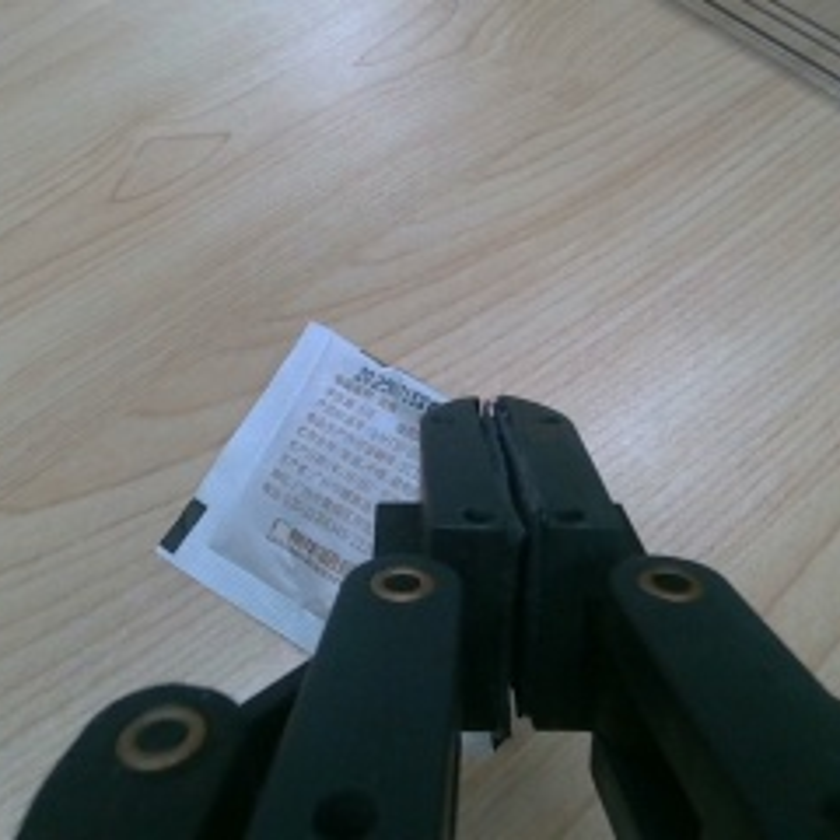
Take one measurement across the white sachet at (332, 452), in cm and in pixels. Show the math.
Physical size: about 5.1 cm
Opposite edges: (232, 601), (390, 369)
Apparent size = sqrt((390 - 232)^2 + (601 - 369)^2) = 281 px
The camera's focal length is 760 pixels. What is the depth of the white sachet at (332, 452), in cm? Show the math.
Distance from the camera = focal length * physical size / apparent size = 760 * 5.1 / 281 = 13.8 cm
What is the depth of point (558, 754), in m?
0.115
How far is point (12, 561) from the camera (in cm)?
13.1
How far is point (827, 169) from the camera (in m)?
0.169
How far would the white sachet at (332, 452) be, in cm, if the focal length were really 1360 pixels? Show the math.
Distance from the camera = focal length * physical size / apparent size = 1360 * 5.1 / 281 = 24.7 cm
